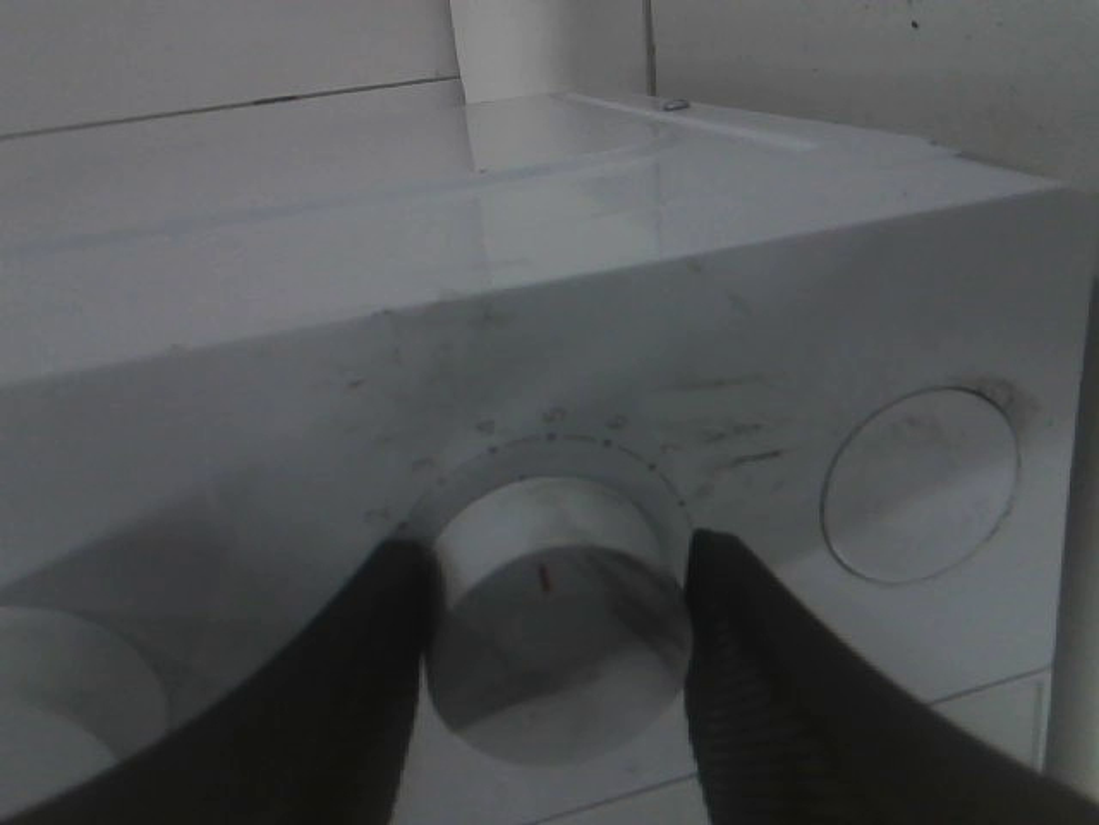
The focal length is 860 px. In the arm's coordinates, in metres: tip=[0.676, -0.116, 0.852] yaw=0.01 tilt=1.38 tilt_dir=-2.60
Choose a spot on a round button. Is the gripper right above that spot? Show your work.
Round button: pixel (921, 480)
Spot straight below the gripper: (550, 602)
Gap right in the picture ≈ -0.009 m, after correcting for the viewing angle (in raw pixels, the point is right of the landing spot)
Gap up in the picture ≈ -0.002 m
Picture right, in the arm's axes = (cos(yaw), sin(yaw)) = (cos(0.01), sin(0.01)) = (1.000, 0.010)
Picture up, in the arm's axes = (-sin(yaw), cos(yaw)) = (-0.010, 1.000)
Move = gap right × picture right + gap up × picture up = -0.009 × (1.000, 0.010) + (-0.002) × (-0.010, 1.000) = (-0.009, -0.002) m
Target = tip + move = (0.676, -0.116) + (-0.009, -0.002) = (0.667, -0.118) m
Length of the move = √((-0.009)² + (-0.002)²) = 0.009 m
Lined up (within 0.02 m)? 0.009 < 0.02, so yes
